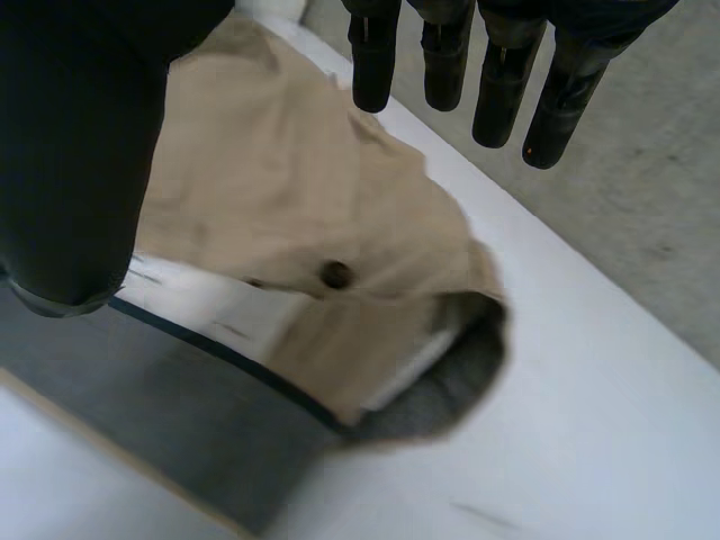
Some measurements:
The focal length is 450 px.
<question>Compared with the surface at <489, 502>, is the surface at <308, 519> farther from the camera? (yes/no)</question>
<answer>No</answer>
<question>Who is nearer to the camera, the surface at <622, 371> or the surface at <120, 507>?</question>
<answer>surface at <120, 507></answer>
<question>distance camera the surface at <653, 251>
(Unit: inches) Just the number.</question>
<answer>23.4</answer>
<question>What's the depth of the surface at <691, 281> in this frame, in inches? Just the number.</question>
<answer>22.5</answer>
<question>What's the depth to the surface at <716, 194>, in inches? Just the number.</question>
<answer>21.3</answer>
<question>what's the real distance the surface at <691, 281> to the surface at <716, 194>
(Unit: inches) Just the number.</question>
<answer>4.5</answer>
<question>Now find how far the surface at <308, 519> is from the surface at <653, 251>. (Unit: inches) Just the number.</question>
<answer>23.5</answer>
